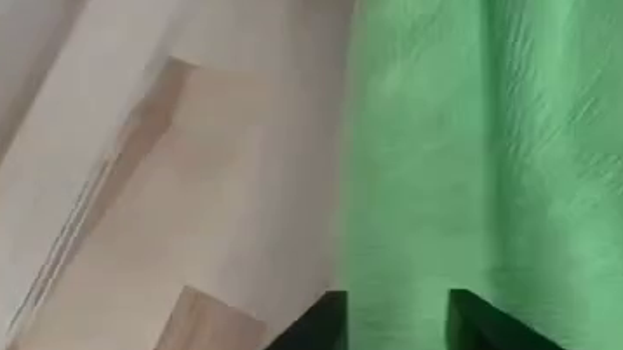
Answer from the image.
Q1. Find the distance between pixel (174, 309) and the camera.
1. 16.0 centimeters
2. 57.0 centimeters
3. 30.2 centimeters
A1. 1

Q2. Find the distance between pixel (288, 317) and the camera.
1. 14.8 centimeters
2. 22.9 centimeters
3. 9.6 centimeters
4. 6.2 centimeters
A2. 1

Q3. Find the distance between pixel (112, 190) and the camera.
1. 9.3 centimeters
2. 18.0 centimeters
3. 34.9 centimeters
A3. 2

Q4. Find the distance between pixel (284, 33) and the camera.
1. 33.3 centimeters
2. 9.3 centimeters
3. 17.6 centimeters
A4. 3

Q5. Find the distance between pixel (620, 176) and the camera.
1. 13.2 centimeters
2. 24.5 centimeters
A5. 1

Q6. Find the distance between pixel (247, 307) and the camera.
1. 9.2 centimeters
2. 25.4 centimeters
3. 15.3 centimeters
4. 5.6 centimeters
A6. 3

